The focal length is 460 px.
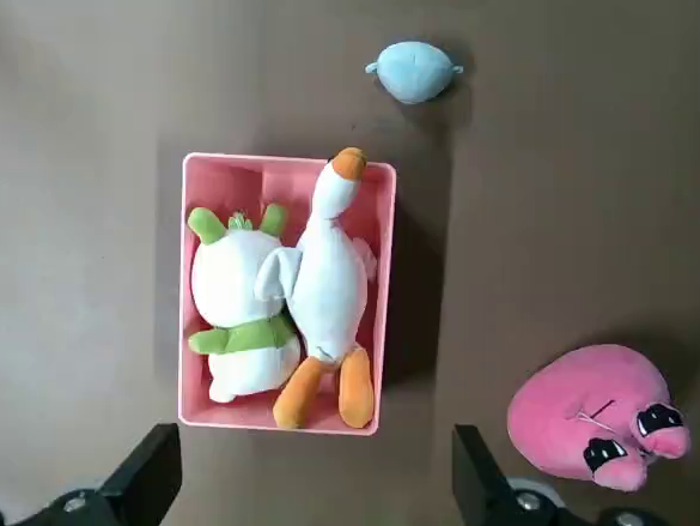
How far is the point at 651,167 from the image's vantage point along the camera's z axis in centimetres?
61.5

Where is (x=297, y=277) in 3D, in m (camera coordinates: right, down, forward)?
(-0.062, 0.017, 0.541)

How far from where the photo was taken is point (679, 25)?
1.955ft

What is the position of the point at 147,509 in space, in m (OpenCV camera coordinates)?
(-0.051, 0.063, 0.116)

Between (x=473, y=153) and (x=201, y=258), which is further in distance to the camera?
(x=473, y=153)

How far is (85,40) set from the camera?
0.600 meters

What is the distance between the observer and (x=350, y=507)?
66.6 centimetres

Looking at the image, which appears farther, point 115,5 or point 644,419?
point 115,5

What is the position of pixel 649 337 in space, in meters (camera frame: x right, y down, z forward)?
(0.413, 0.103, 0.639)

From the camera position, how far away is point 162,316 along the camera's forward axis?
638 mm

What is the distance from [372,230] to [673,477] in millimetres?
557

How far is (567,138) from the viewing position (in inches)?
24.05

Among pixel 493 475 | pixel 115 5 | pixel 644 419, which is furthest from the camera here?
pixel 115 5

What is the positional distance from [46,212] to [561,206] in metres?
0.698

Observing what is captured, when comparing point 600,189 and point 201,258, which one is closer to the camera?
point 201,258

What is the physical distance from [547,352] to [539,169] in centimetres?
25.1

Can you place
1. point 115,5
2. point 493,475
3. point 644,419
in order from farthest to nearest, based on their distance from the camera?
point 115,5 → point 644,419 → point 493,475

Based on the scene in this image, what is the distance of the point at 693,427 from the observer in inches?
25.67

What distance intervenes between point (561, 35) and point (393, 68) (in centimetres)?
23.5

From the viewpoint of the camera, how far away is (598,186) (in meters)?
0.618

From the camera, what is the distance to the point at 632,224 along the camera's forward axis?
62.3 centimetres

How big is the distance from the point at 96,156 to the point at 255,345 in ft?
1.120

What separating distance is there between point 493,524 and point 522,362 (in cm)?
60.0
